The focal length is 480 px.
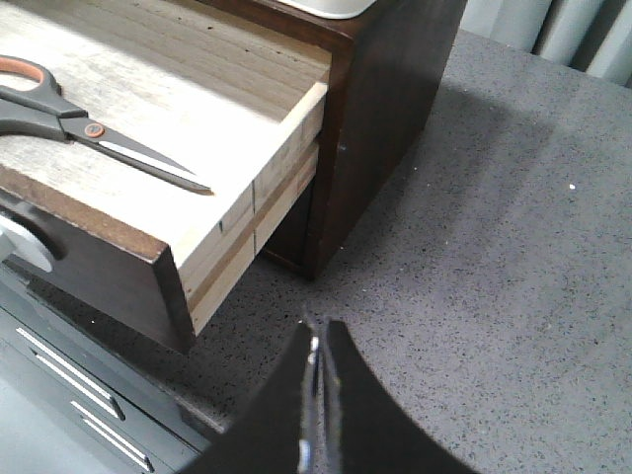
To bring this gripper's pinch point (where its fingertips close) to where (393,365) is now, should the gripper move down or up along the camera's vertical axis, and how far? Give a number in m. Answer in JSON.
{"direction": "down", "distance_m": 0.067}

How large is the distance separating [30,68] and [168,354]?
0.209m

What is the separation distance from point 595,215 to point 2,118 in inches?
19.07

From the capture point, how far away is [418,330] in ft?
1.189

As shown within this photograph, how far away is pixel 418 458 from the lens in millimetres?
64

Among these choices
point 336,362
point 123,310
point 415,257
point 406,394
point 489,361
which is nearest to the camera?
point 336,362

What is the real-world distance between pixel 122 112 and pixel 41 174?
0.210 ft

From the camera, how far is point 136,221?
25.5 centimetres

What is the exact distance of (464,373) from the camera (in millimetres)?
343

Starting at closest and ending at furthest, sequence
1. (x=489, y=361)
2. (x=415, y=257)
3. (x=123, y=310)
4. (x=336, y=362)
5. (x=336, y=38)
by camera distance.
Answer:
(x=336, y=362) < (x=123, y=310) < (x=336, y=38) < (x=489, y=361) < (x=415, y=257)

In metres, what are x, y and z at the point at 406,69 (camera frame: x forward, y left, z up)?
(0.333, -0.059, 0.108)

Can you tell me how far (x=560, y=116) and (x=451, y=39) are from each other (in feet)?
0.686

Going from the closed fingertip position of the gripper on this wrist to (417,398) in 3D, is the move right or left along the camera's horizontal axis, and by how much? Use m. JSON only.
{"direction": "right", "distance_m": 0.065}

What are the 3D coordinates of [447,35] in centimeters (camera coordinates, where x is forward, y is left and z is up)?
(41.1, -10.8, 16.2)

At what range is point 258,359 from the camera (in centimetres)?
33.5

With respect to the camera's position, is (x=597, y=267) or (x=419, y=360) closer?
(x=419, y=360)

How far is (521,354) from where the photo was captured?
0.358m

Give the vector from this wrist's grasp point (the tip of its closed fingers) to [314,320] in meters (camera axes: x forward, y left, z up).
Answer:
(0.241, 0.005, -0.038)

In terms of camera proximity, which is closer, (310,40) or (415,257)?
(310,40)

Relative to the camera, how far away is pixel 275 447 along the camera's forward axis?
0.220ft

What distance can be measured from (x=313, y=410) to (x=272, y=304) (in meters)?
0.284

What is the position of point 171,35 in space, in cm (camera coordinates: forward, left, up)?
(35.8, 10.9, 14.1)

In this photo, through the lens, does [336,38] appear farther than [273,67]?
No

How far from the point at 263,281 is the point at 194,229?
0.183m

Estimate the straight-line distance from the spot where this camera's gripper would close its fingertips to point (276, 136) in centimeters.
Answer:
13.9

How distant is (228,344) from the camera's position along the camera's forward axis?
341 millimetres

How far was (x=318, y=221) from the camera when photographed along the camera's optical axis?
12.75 inches
